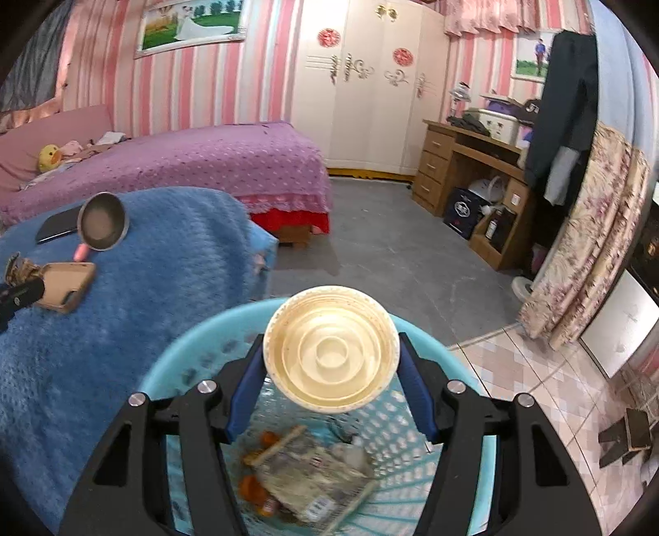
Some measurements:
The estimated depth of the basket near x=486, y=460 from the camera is 11.1cm.
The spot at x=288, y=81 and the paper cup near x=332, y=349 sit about 299.5cm from each other.
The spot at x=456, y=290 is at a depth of 110.2cm.
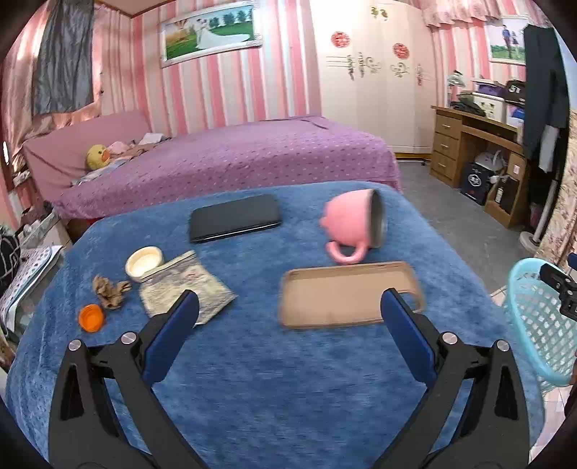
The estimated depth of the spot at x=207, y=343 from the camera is 18.5cm.
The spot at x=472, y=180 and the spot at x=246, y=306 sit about 208.2cm from each other.
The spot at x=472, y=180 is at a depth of 140.8cm.
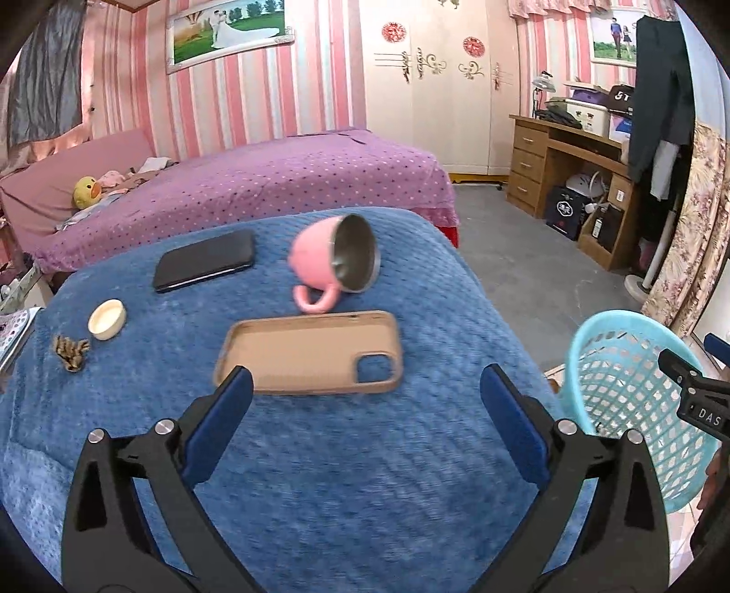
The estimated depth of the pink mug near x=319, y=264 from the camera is 25.3cm.
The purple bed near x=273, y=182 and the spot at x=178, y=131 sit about 235.9cm from each other.
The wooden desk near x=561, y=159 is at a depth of 146.8cm.
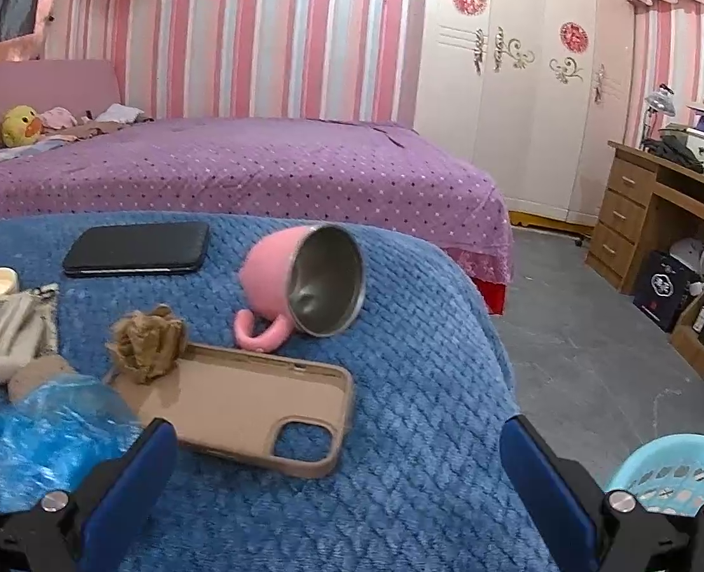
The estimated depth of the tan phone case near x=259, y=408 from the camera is 20.5cm.
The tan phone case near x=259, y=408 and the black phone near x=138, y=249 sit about 23.3cm from each other.
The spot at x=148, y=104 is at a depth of 252.3cm.
